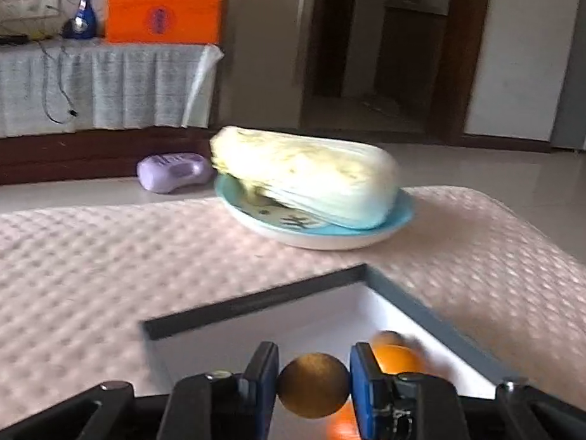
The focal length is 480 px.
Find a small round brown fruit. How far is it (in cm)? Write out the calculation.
Location: (314, 384)
Opposite edges: (313, 353), (313, 419)
Apparent size = 419 - 353 = 66 px
Actual size ≈ 1.9 cm
Depth = focal length * actual size / apparent size = 480 * 1.9 / 66 = 13.8 cm
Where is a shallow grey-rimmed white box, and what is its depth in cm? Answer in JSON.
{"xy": [252, 308], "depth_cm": 30.4}
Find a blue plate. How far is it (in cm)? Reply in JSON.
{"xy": [316, 233], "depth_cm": 44.6}
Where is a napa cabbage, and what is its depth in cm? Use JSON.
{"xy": [310, 174], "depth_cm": 45.0}
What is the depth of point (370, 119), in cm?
295.4
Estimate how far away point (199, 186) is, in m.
1.673
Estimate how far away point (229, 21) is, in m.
1.876
